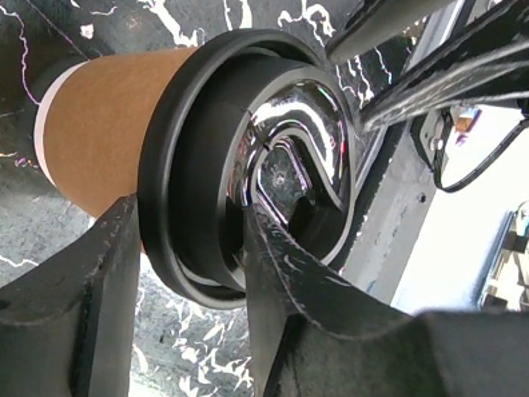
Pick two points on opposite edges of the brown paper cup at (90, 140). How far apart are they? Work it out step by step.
Physical size ≈ 5.7 cm
Edge pixels: (67, 196), (126, 54)
Apparent size = √((126 − 67)² + (196 − 54)²) = 154 px
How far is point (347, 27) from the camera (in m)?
0.171
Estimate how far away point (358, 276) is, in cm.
44.6
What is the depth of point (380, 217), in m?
0.454
